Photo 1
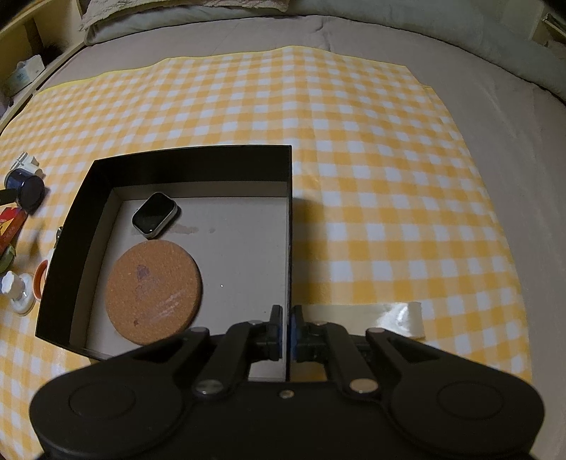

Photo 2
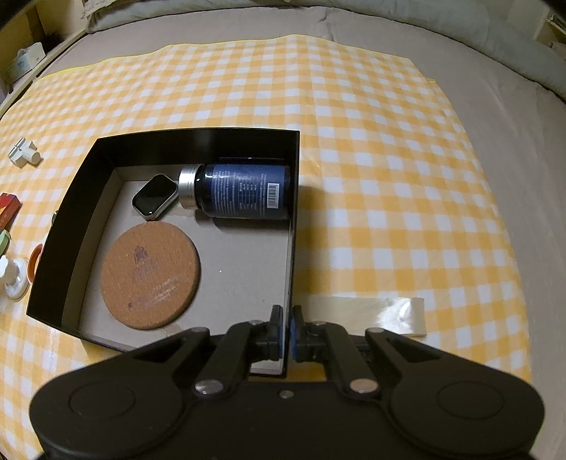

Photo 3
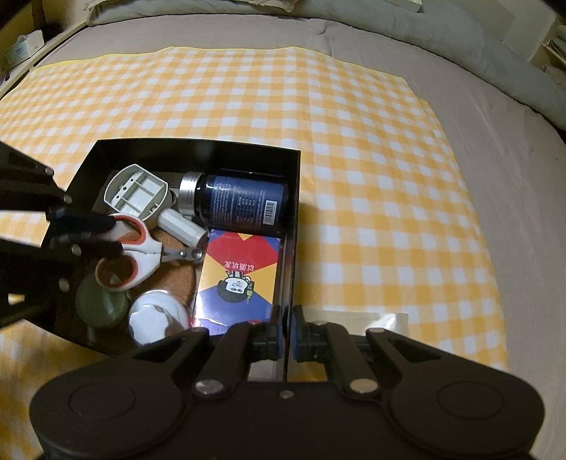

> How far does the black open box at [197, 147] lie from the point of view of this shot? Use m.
0.20
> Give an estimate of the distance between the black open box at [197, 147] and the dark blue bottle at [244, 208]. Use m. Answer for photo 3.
0.07
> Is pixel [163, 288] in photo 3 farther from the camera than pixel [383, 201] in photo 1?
Nope
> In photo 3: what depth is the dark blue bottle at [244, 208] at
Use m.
0.18
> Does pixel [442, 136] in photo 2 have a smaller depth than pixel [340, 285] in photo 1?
Nope
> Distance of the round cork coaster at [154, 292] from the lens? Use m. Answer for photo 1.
0.19
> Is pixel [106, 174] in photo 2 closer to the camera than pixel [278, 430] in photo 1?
Nope
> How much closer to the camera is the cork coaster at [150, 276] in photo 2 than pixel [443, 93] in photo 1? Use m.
0.19
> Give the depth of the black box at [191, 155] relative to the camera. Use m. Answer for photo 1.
0.20
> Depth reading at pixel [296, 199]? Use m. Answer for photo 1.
0.24
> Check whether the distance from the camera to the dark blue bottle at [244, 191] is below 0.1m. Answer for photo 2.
Nope
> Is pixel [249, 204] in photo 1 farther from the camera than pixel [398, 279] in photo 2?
Yep
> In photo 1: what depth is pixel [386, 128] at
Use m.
0.30
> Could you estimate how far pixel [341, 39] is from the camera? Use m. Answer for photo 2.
0.42
